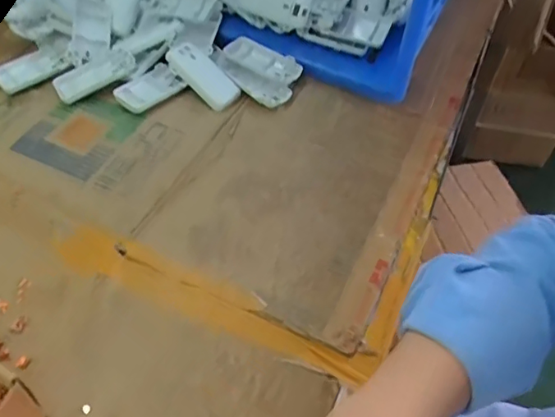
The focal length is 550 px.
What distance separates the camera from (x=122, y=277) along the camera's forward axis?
48.4 cm

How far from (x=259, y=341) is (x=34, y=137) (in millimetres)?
326

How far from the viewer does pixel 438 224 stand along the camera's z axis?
1.093 metres

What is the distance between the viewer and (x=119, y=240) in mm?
502

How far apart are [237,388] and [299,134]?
0.926 ft

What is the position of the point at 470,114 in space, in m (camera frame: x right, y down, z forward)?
(0.485, -0.237, 1.383)

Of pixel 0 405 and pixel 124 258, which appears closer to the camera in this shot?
pixel 0 405

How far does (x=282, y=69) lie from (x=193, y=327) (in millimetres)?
329

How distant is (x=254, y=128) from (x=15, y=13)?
31.7 centimetres

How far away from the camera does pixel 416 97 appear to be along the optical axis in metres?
0.629

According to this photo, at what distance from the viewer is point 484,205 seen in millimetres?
1121

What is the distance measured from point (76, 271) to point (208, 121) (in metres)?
0.219

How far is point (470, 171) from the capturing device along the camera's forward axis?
115.0 cm

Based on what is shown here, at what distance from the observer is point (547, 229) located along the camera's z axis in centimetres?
37.2

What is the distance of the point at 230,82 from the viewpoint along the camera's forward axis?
2.062ft

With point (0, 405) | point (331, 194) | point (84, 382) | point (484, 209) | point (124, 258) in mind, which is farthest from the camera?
point (484, 209)

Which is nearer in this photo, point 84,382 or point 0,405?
point 0,405

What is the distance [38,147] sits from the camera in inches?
22.34

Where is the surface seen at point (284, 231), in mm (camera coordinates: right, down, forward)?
(6, 21, 510)

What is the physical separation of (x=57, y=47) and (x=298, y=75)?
28.9 cm

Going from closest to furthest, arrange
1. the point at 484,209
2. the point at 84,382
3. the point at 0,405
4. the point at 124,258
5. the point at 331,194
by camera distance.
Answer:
the point at 0,405
the point at 84,382
the point at 124,258
the point at 331,194
the point at 484,209

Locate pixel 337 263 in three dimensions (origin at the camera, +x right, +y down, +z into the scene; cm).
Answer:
(5.5, 5.1, 50.4)

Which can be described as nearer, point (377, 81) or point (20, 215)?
point (20, 215)
